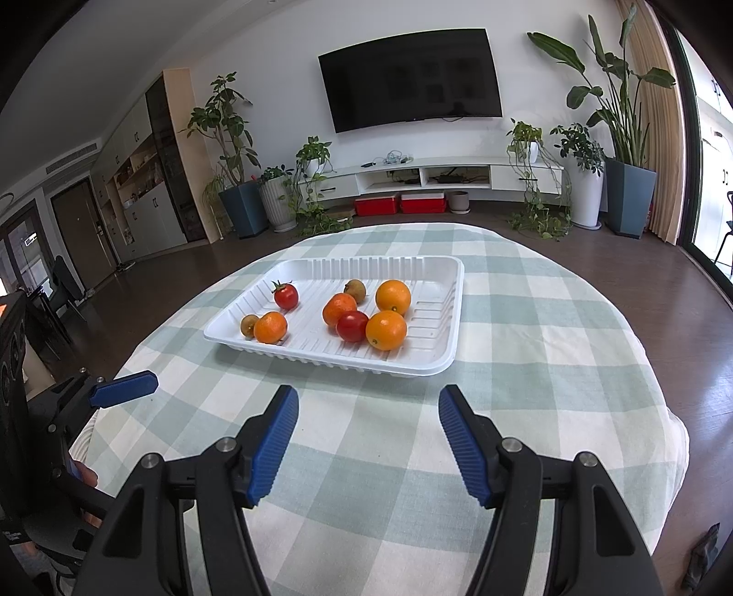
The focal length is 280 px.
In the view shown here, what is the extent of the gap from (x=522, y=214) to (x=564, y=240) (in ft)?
1.57

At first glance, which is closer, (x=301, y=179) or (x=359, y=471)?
(x=359, y=471)

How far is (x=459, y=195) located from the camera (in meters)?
2.03

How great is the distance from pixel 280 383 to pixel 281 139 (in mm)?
2938

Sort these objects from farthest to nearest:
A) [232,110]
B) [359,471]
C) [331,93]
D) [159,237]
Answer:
1. [159,237]
2. [232,110]
3. [331,93]
4. [359,471]

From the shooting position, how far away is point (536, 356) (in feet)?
0.69

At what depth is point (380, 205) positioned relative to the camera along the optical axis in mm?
2286

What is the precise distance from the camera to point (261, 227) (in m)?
2.65

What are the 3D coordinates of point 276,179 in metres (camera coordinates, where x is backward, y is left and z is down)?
(-2.263, 0.831, -1.269)

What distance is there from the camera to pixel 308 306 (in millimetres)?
351

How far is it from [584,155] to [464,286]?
2148mm

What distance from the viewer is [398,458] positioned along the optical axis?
6.64 inches

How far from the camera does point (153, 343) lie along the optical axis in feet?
1.16

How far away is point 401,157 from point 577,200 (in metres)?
1.53

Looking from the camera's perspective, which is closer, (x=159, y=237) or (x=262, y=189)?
(x=262, y=189)

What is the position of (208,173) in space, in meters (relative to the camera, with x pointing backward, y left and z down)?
(-2.561, 1.842, -1.670)

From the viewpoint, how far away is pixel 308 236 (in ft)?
7.42

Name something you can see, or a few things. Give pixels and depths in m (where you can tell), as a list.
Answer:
- white ribbed tray (439, 321)
- round table (572, 366): 0.191 m
